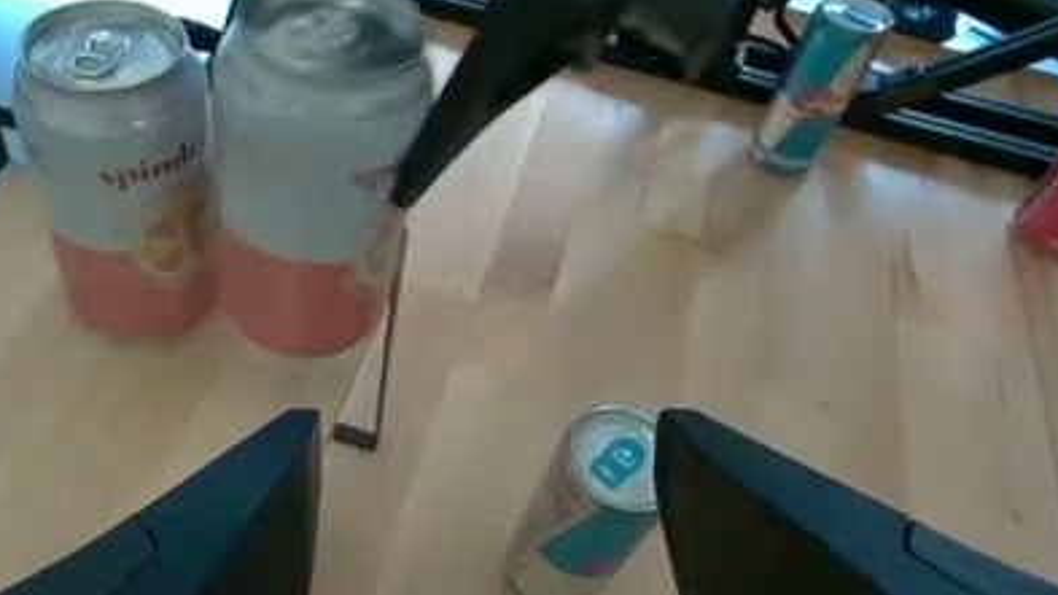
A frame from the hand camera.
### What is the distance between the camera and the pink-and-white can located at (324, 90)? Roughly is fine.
around 24 centimeters

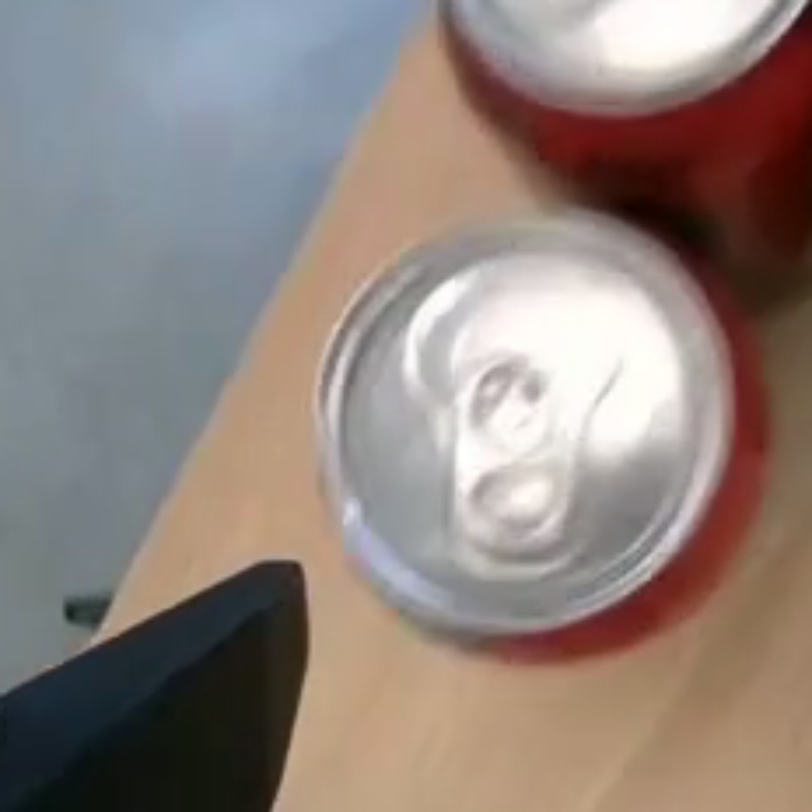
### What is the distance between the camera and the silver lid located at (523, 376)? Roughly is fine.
around 14 centimeters

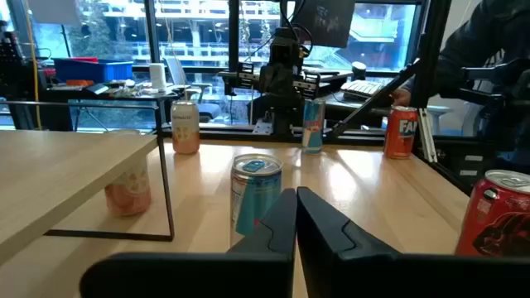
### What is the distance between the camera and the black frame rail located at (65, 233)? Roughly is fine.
around 36 centimeters

